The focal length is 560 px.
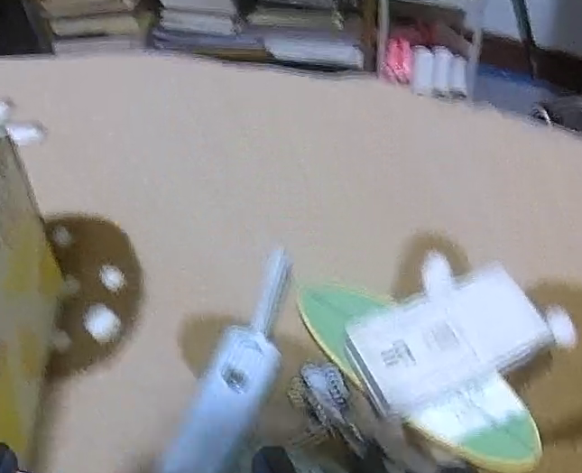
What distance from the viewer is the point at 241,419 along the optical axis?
8.83 inches

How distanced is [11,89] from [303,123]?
0.251 metres

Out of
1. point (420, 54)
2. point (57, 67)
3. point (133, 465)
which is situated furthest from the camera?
point (420, 54)

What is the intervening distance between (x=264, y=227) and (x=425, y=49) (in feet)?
2.892

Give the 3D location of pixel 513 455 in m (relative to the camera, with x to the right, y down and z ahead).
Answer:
(0.110, 0.094, 0.232)

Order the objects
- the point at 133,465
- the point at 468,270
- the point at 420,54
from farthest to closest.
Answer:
the point at 420,54 → the point at 468,270 → the point at 133,465

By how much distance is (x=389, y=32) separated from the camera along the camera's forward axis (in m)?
1.050

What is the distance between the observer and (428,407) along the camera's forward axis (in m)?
0.243

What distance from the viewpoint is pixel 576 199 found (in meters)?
0.355

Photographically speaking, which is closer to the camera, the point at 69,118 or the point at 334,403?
the point at 334,403

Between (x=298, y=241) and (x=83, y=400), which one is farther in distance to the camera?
(x=298, y=241)

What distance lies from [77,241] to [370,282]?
168 millimetres

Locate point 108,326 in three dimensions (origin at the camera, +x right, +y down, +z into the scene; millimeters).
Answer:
(-92, 45, 270)

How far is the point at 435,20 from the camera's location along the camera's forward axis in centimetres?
110.9

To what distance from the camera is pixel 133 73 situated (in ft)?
1.438

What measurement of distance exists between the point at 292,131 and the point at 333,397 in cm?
19.8

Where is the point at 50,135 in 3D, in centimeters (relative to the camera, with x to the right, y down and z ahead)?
(-17.0, -7.8, 37.5)

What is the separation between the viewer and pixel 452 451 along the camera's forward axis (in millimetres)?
237

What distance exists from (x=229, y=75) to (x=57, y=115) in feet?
0.459

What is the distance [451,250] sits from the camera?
31.6 cm

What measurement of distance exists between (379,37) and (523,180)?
2.375 ft

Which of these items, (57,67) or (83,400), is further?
(57,67)

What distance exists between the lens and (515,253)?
31.6 cm
